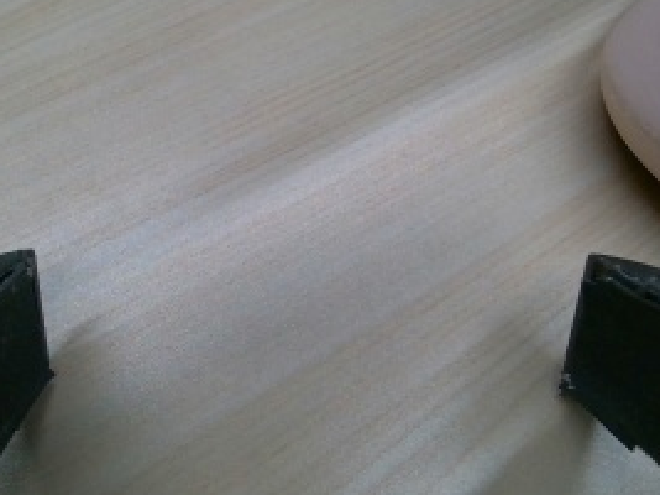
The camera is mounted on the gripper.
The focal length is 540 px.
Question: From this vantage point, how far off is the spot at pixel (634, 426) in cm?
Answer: About 8.2 centimetres

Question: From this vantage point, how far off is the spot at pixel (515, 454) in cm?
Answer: About 10.4 centimetres

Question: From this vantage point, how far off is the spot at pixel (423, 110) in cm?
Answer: About 13.9 centimetres

